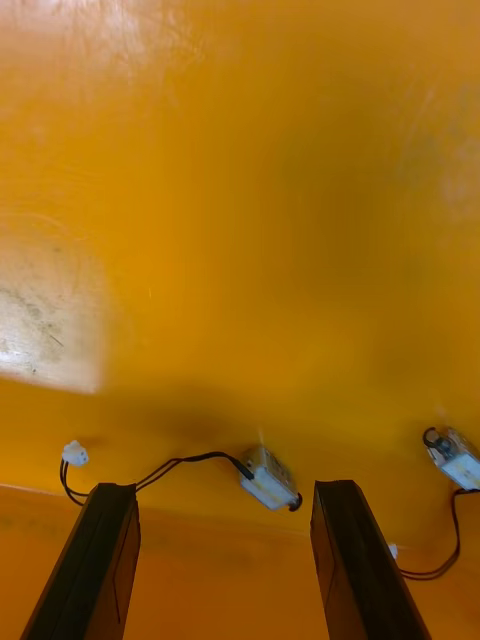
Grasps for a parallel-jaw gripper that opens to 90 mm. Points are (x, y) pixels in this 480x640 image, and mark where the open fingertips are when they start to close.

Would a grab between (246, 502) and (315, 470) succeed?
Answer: Yes

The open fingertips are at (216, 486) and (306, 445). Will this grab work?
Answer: Yes

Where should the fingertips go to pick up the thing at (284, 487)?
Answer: [[235, 500], [316, 460]]

